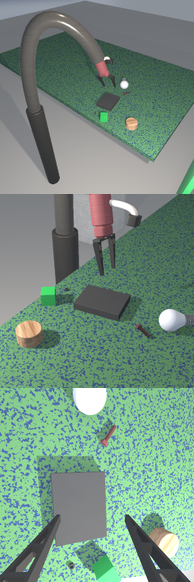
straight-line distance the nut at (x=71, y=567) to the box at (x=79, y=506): 12.0 centimetres
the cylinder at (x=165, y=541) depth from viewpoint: 24.2 centimetres
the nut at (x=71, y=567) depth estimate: 21.8 centimetres
